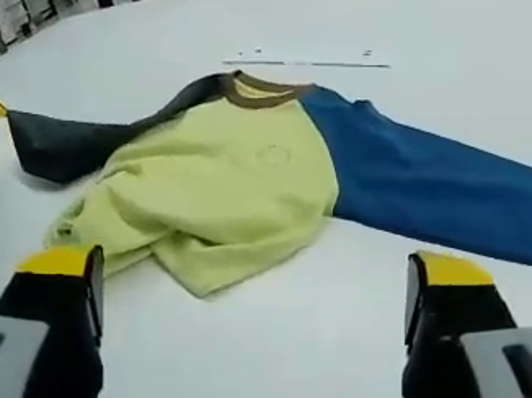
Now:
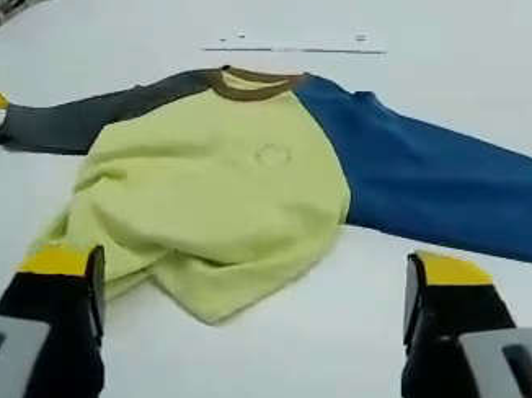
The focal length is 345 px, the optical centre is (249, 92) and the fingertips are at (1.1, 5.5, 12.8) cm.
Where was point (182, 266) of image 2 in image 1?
[181, 245]
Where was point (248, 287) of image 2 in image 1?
[239, 267]
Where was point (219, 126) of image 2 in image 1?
[228, 129]
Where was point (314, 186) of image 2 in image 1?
[307, 183]
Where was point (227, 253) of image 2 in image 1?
[222, 235]
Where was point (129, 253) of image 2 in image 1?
[135, 231]
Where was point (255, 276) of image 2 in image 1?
[246, 257]
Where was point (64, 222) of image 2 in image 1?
[81, 205]
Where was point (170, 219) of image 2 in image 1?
[175, 204]
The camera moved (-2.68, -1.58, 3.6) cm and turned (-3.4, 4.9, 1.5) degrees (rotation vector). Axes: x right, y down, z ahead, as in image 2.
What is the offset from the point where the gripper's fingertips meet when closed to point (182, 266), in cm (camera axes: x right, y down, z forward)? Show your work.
Same point in image 1: (181, 245)
Lens distortion: too large to triangulate
Depth ≈ 23.2 cm
Right of the camera ≈ -5.0 cm
Down from the camera ≈ 13.1 cm
From the fingertips = (right, down, depth) - fingertips = (-5.0, 13.1, 23.2) - (1.1, 5.5, 12.8) = (-6.1, 7.6, 10.4) cm
Is that point where the fingertips would close? no
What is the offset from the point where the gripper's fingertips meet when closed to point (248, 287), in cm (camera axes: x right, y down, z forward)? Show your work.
Same point in image 1: (239, 267)
Lens distortion: too large to triangulate
Depth ≈ 22.0 cm
Right of the camera ≈ -0.1 cm
Down from the camera ≈ 14.1 cm
From the fingertips = (right, down, depth) - fingertips = (-0.1, 14.1, 22.0) - (1.1, 5.5, 12.8) = (-1.2, 8.6, 9.2) cm
Is that point where the fingertips would close? no
